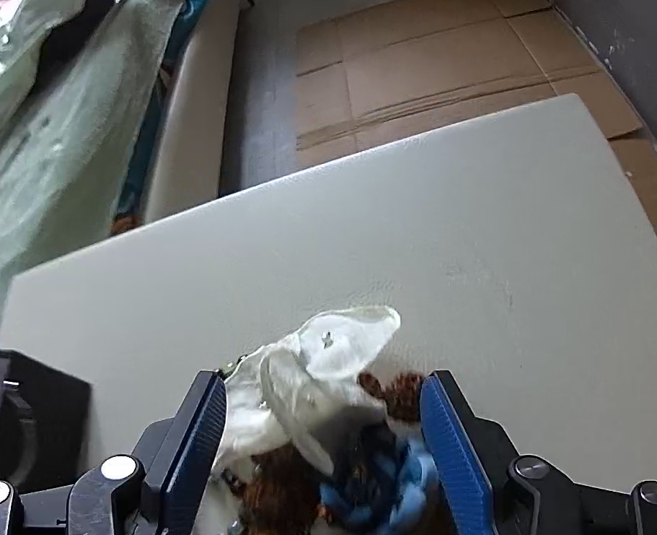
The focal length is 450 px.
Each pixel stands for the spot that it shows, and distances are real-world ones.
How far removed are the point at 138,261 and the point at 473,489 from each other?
0.237 m

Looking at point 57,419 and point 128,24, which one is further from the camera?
point 128,24

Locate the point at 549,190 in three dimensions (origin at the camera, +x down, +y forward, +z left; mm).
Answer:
(-34, 177, -98)

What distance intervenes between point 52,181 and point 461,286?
1.409 feet

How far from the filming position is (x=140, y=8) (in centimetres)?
63.3

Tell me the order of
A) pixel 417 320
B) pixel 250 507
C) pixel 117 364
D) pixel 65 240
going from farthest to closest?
pixel 65 240 > pixel 117 364 > pixel 417 320 > pixel 250 507

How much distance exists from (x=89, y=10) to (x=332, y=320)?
72.7cm

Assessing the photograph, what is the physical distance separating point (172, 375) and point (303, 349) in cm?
9.3

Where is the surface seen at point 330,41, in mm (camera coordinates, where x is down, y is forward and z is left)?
(-594, 1065, -8)

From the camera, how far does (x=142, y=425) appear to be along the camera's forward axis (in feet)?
0.663

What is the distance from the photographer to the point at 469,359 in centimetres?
16.1

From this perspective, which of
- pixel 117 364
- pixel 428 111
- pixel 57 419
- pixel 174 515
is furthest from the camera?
pixel 428 111

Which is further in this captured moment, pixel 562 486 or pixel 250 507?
pixel 250 507

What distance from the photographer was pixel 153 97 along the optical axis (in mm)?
635

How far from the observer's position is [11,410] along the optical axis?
0.559 ft

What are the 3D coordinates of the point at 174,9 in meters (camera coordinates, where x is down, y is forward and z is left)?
(-0.519, 0.745, 0.305)

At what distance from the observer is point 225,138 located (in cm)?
102.3

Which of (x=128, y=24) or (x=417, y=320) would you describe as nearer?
(x=417, y=320)

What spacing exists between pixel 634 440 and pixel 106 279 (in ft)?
0.959

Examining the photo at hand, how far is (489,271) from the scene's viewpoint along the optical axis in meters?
0.173

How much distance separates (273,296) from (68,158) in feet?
1.207

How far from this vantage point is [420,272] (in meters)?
0.185

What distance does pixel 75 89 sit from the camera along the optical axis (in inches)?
19.42
